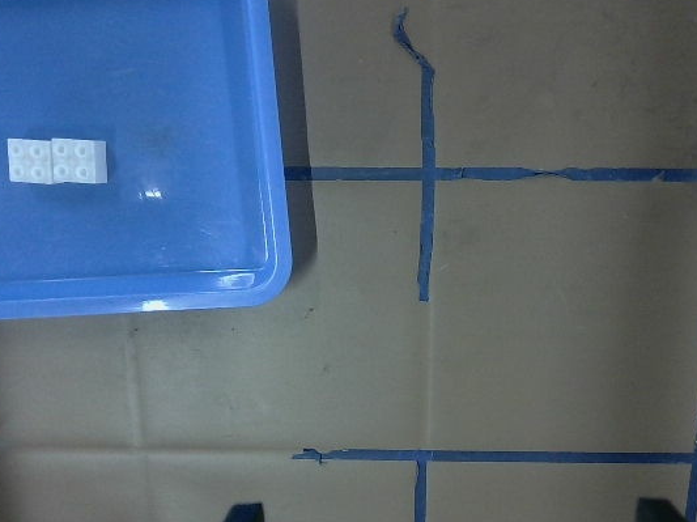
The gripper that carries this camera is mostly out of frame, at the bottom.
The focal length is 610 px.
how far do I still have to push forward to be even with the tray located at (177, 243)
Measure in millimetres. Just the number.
335

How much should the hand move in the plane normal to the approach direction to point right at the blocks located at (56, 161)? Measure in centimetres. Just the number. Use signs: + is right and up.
[-27.1, 12.4]

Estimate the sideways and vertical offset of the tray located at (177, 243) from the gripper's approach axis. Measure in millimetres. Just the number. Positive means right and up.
[-193, 61]

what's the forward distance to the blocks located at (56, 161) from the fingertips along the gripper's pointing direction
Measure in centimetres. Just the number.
30.9

